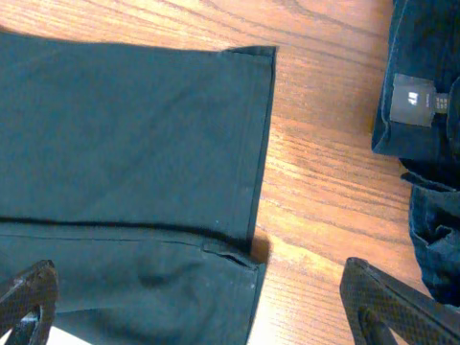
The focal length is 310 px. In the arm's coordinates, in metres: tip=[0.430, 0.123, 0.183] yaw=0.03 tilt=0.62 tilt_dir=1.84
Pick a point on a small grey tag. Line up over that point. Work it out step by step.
Small grey tag: pixel (415, 100)
Going straight down, the gripper lands at: (231, 244)
Gap right in the picture ≈ 0.141 m
Gap up in the picture ≈ 0.111 m
Picture right, in the arm's axes = (cos(yaw), sin(yaw)) = (cos(0.03), sin(0.03)) = (1.000, 0.030)
Picture up, in the arm's axes = (-sin(yaw), cos(yaw)) = (-0.030, 1.000)
Move = gap right × picture right + gap up × picture up = 0.141 × (1.000, 0.030) + 0.111 × (-0.030, 1.000) = (0.138, 0.115) m
Goal = tip + move = (0.430, 0.123) + (0.138, 0.115) = (0.568, 0.238) m
Length of the move = √(0.138² + 0.115²) = 0.180 m
Already lined up (within 0.02 m)? 0.180 ≥ 0.02, so no
